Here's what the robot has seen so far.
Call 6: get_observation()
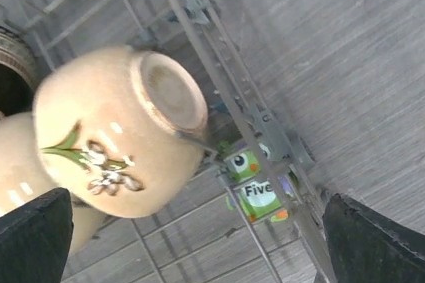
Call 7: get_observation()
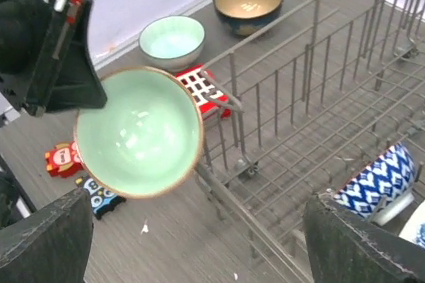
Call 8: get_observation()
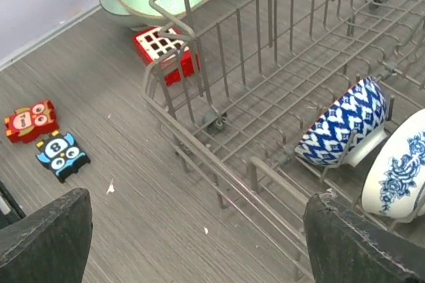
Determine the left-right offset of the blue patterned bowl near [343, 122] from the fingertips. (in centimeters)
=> right by 14cm
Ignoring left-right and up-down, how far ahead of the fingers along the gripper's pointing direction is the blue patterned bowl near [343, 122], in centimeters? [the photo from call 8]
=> 21cm
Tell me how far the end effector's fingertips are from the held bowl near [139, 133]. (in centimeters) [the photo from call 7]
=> 29cm
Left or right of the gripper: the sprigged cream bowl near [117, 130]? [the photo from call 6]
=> left
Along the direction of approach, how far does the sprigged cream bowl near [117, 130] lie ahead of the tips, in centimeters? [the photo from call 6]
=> 8cm
